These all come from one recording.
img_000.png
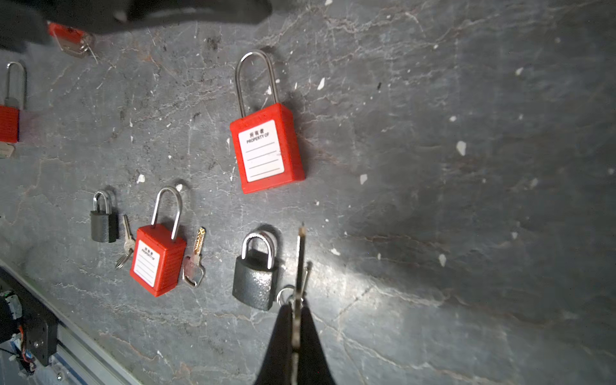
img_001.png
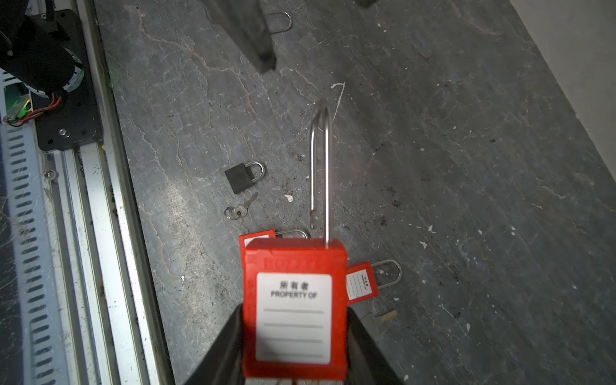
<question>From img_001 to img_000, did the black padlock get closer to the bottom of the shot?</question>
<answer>Yes</answer>
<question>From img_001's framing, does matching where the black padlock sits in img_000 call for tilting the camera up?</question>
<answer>Yes</answer>
